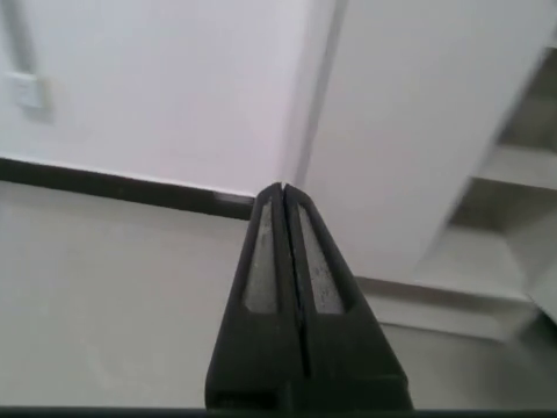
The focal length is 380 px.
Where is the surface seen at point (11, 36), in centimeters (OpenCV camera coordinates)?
(-48.1, -31.1, 64.0)

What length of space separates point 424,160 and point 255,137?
0.36 metres

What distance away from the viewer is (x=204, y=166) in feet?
2.65

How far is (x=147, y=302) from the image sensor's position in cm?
68.8

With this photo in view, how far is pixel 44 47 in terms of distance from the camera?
665 millimetres

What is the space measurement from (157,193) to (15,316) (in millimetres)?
362

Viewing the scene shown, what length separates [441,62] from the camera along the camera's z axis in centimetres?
43.4

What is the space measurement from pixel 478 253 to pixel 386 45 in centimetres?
47.9

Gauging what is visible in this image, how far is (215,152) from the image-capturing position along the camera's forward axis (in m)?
0.79

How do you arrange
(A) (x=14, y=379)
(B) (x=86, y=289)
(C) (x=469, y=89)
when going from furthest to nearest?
(B) (x=86, y=289), (A) (x=14, y=379), (C) (x=469, y=89)

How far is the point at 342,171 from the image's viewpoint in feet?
1.72

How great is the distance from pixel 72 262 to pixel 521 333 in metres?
0.91

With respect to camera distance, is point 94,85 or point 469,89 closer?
point 469,89

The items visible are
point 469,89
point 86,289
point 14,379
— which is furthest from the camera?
point 86,289

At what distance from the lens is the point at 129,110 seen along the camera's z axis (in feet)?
2.42

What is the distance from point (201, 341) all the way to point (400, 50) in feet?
1.77

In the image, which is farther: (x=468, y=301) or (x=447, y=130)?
(x=468, y=301)

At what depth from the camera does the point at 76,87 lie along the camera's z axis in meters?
0.71

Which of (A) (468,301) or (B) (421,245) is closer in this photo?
(B) (421,245)

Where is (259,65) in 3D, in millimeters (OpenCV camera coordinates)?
(-36, -260, 683)

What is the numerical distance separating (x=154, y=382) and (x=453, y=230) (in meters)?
0.62

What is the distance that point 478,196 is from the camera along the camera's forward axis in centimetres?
83.8

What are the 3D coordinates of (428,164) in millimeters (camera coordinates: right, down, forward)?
(199, -60, 517)
